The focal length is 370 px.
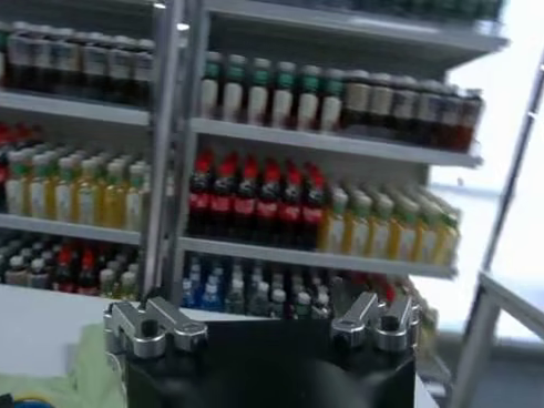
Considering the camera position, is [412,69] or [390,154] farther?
[412,69]

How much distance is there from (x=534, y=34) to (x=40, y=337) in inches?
74.80

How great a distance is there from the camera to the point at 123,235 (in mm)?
1077

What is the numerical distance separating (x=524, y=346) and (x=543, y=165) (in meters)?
1.03

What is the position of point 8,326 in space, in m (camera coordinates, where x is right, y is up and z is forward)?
(-0.358, -0.166, 0.471)

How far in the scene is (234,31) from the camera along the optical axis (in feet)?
4.09

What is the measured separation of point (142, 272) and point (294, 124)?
24.41 inches

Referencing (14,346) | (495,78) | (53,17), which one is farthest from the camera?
(495,78)

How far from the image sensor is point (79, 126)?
52.68 inches

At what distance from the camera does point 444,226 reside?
117.2cm

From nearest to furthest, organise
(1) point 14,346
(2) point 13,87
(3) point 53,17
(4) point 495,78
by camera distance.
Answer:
(1) point 14,346 → (2) point 13,87 → (3) point 53,17 → (4) point 495,78

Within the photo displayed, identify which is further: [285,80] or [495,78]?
[495,78]

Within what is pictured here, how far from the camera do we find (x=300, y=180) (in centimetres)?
115.8

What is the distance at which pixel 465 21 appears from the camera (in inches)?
44.07

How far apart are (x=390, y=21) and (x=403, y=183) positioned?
626 mm

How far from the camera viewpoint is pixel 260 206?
112.1cm

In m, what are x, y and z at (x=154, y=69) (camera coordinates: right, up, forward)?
(-0.299, 0.342, 0.918)

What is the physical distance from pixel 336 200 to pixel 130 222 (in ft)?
2.07

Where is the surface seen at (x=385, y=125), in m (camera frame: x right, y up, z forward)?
(0.342, 0.237, 1.144)

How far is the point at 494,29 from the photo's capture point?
3.709 feet

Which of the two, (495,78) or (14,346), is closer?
(14,346)

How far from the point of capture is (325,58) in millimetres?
1343

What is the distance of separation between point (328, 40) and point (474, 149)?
0.58 m
